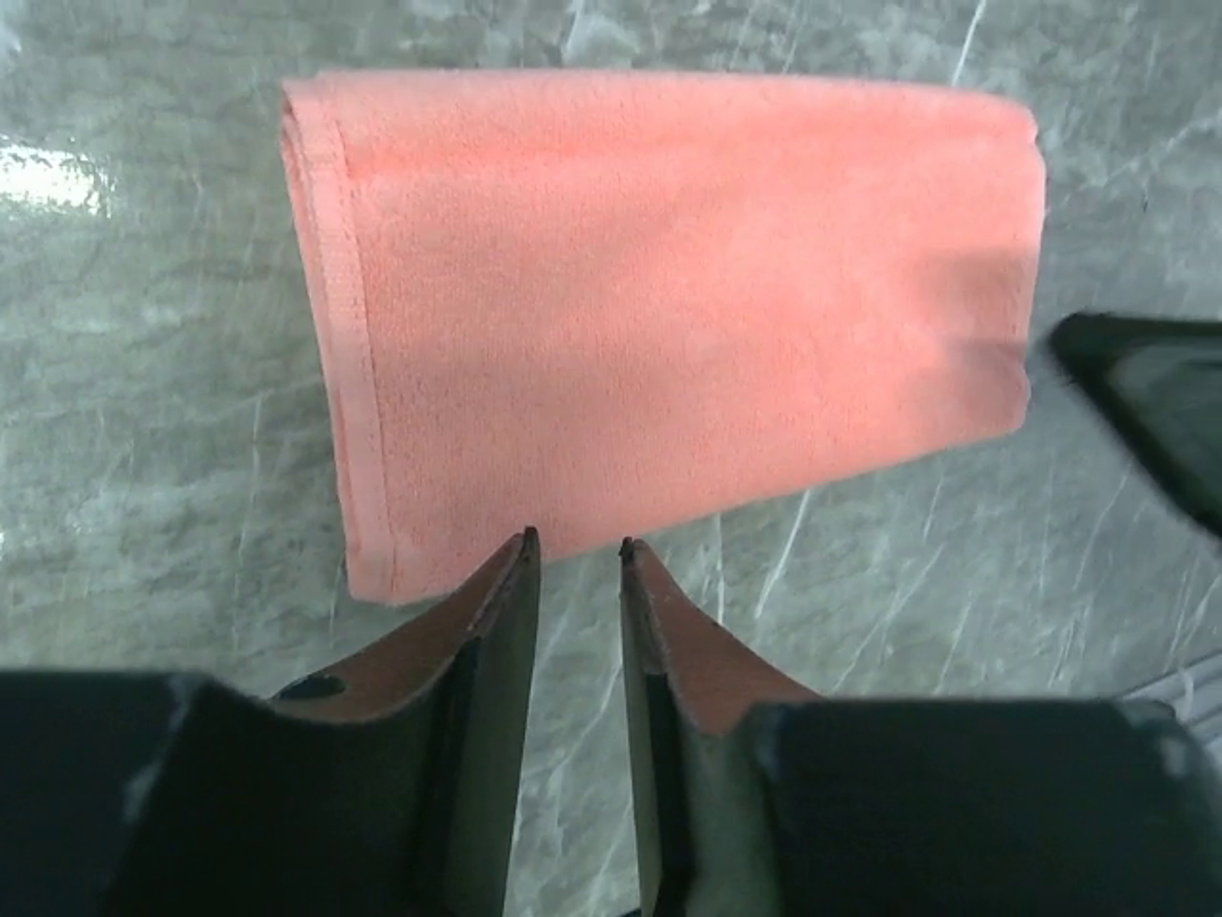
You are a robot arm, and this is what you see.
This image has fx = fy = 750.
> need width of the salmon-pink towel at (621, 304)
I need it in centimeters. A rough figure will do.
The salmon-pink towel at (621, 304): about 12 centimeters.
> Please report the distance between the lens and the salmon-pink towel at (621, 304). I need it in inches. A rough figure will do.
I'd estimate 8 inches.
